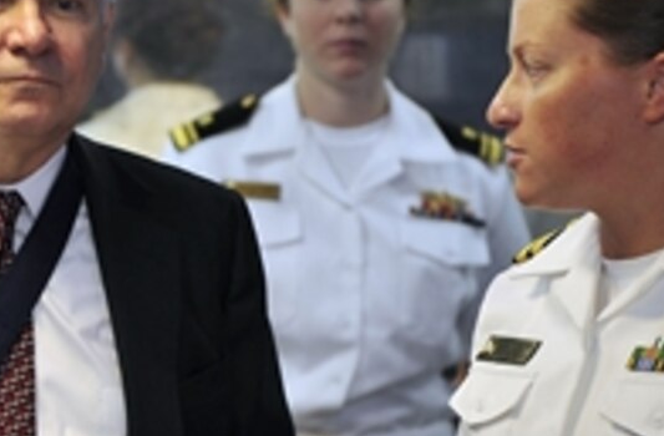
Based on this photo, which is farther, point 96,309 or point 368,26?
point 368,26

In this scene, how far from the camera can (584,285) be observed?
2.59 metres

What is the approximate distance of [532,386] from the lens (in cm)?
256

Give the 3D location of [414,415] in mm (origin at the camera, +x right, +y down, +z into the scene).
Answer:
(158, 380, 4028)

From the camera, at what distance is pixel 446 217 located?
4170mm

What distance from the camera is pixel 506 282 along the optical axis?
2.74 metres

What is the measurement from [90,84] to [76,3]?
0.35ft

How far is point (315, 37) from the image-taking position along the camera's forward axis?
13.5 feet

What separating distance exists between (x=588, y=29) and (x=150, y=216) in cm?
64

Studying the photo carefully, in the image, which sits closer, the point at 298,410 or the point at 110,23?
the point at 110,23

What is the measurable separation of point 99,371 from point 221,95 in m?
1.98

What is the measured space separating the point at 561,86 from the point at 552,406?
39 cm

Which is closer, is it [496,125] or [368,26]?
[496,125]

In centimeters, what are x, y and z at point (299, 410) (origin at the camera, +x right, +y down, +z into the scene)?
(-6, 36, 395)

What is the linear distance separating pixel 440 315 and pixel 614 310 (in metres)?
1.54

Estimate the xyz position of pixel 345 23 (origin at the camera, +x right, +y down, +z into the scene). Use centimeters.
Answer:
(3, -38, 408)

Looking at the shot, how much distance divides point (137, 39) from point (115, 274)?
188 cm

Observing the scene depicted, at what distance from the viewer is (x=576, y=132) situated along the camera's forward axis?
2544 mm

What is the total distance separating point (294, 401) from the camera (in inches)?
156

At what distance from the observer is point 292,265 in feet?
13.4

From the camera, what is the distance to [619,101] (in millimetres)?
2526
